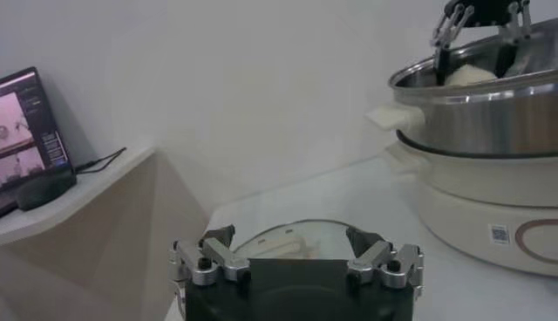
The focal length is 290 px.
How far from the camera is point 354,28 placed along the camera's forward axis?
23.63 inches

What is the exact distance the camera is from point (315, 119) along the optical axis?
0.673 m

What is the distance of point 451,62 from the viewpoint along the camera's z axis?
16.97 inches

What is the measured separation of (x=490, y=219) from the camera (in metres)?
0.302

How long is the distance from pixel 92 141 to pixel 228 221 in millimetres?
404

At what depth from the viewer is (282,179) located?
0.730m

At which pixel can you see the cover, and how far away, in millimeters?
[288,229], 529 millimeters

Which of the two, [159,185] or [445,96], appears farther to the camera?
[159,185]

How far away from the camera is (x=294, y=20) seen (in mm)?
601

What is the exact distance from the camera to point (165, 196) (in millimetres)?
762

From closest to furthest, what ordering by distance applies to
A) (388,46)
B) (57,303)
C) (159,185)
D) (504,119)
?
(504,119), (388,46), (159,185), (57,303)

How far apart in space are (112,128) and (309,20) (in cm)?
52.9

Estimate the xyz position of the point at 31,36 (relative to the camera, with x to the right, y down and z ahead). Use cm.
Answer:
(-55.3, -27.9, 63.2)

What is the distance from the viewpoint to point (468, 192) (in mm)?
309

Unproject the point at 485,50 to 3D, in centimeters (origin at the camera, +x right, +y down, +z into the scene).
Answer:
(30.6, -16.6, 42.4)

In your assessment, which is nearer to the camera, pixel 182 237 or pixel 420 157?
pixel 420 157

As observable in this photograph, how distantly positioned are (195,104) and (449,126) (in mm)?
544

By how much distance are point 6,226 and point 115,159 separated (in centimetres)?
26.1
